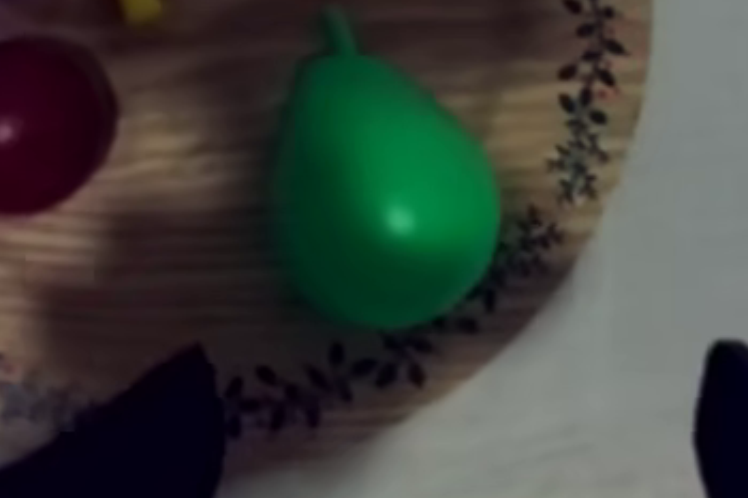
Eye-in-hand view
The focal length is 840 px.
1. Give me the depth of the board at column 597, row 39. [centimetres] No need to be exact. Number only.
27
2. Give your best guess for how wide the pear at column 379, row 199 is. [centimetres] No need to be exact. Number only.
7
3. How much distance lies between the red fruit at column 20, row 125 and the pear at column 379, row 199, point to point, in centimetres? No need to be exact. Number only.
9
